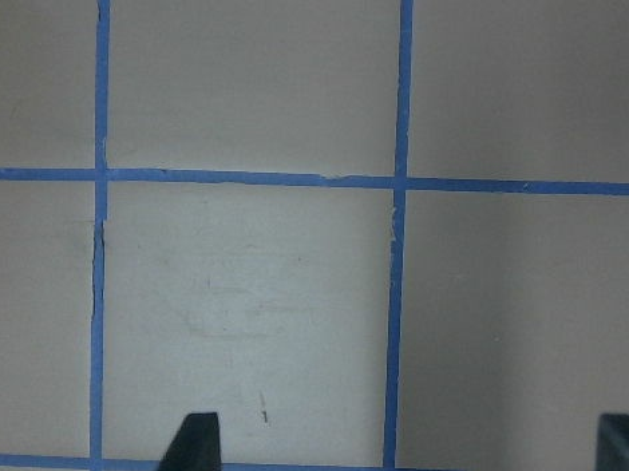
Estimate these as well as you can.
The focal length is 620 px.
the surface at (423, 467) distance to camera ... 52 cm
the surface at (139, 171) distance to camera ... 51 cm
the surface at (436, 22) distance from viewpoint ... 49 cm
